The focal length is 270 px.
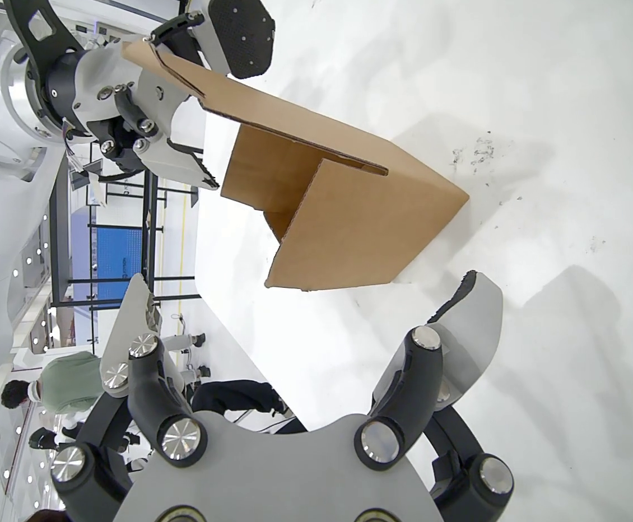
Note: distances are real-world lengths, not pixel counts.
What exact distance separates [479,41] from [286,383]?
0.359 meters

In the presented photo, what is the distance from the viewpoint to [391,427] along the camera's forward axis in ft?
0.199

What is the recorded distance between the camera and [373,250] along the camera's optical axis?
0.524ft

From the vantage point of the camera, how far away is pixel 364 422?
6.3 centimetres

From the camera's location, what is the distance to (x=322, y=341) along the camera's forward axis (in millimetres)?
276

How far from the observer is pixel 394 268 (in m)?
0.190

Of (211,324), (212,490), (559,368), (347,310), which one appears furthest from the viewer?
(211,324)

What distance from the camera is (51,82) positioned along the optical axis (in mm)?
153

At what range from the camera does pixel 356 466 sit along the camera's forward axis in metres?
0.055

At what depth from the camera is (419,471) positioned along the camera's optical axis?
18.9 cm

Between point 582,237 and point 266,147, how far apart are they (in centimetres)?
17.3

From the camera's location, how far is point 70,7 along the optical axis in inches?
100.26

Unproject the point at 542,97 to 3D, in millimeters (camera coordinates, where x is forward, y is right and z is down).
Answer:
(134, 116, -84)

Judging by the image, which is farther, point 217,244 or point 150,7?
point 150,7

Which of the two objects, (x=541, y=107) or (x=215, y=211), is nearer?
(x=541, y=107)

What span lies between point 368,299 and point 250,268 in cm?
23.2

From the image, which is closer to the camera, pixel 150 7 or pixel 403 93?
pixel 403 93

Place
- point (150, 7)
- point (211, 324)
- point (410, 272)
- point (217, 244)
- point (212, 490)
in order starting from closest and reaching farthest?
point (212, 490) < point (410, 272) < point (217, 244) < point (211, 324) < point (150, 7)

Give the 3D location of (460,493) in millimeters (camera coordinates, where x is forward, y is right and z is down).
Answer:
(67, 36, 59)

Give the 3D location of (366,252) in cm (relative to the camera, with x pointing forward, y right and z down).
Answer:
(15.8, 2.7, -0.5)

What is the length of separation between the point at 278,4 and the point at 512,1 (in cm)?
32.1

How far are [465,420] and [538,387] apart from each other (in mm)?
49

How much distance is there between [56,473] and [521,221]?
20.5 cm
